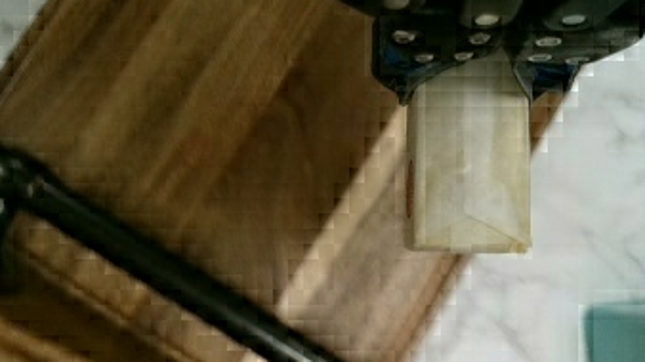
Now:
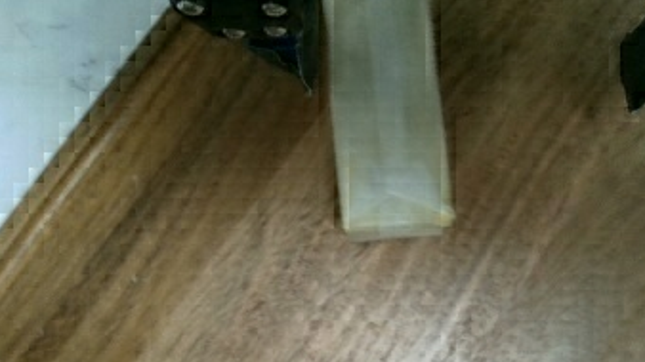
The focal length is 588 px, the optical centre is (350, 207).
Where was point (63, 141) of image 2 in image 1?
out of view
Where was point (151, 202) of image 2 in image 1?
out of view
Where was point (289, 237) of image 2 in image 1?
out of view
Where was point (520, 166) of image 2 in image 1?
out of view
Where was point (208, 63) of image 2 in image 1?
out of view
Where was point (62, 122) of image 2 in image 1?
out of view
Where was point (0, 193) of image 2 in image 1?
out of view
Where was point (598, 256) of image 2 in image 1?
out of view
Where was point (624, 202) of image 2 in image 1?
out of view
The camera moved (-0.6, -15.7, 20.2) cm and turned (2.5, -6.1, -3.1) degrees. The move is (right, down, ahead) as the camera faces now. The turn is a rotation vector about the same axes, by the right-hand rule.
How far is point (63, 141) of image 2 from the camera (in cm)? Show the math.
Same point in image 1: out of view, so can't triangulate
Depth by eye ≈ 20.7 cm
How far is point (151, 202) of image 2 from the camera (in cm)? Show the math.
Same point in image 1: out of view, so can't triangulate
Depth by eye ≈ 20.2 cm
